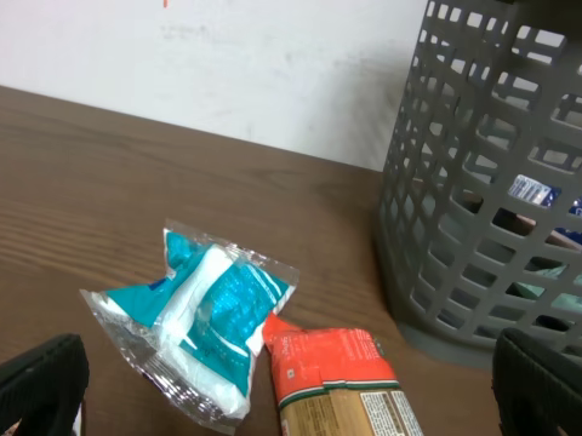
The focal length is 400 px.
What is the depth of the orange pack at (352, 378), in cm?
25.5
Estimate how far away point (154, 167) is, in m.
0.484
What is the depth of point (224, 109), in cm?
58.6
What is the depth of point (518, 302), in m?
0.257
